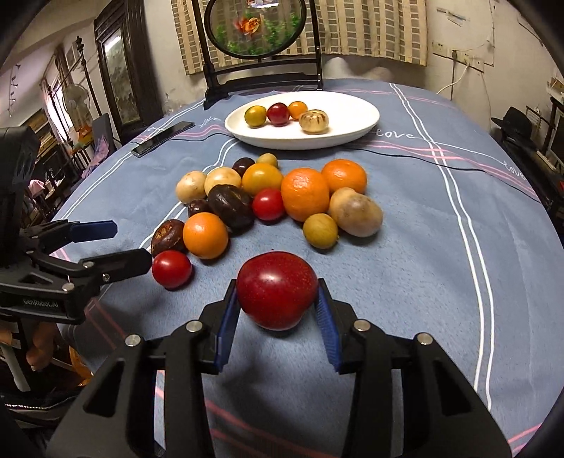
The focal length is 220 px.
If a vertical line swept across the image from right to left, which would it hit last: the phone or the small orange seen at x=304, y=188?
1. the small orange
2. the phone
2. the phone
If a robot mixed up left and right and fetched what it thought was the left one of the phone and the small orange seen at x=304, y=188 in this image, which would it bring, the small orange seen at x=304, y=188 or the phone?
1. the phone
2. the small orange
2. the small orange
